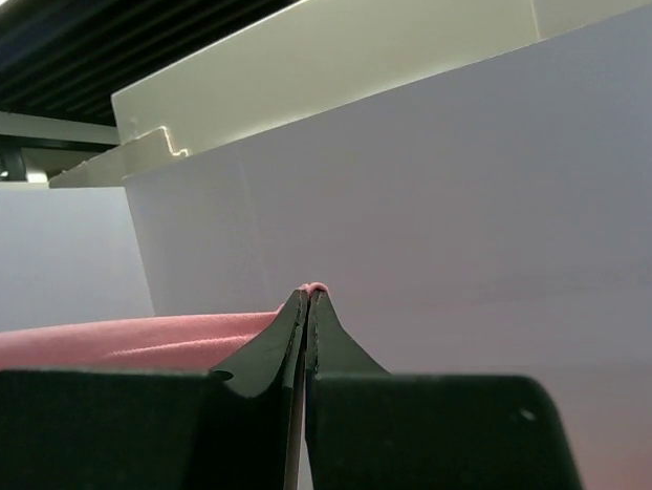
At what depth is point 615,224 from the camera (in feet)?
1.85

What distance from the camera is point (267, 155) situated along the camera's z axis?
706 mm

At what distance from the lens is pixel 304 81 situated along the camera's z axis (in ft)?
2.58

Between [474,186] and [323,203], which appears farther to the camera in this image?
[323,203]

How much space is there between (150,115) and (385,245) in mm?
615

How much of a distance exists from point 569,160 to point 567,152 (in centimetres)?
1.1

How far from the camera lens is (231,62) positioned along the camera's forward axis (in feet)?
2.72

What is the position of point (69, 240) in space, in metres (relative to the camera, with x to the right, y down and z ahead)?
(-0.481, -0.008, 0.767)

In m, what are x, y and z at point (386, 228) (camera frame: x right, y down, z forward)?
(0.097, -0.027, 0.665)

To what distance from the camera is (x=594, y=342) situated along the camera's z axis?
59.9 centimetres

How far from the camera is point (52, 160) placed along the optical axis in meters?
3.56

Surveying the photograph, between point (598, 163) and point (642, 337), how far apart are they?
0.853 ft

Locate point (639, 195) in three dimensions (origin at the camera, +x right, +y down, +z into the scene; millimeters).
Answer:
(423, -66, 545)

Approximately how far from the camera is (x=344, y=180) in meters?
0.67

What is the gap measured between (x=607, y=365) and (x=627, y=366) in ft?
0.08

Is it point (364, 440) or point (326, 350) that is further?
point (326, 350)

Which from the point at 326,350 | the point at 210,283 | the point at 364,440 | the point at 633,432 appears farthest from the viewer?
the point at 210,283

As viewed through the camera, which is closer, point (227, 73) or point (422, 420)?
point (422, 420)

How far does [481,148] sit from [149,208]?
2.019ft

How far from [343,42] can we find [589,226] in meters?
0.52

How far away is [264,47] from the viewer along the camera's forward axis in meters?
0.80

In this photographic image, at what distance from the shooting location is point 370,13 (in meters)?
0.73

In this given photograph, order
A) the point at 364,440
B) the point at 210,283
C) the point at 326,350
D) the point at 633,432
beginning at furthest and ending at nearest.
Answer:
the point at 210,283, the point at 633,432, the point at 326,350, the point at 364,440
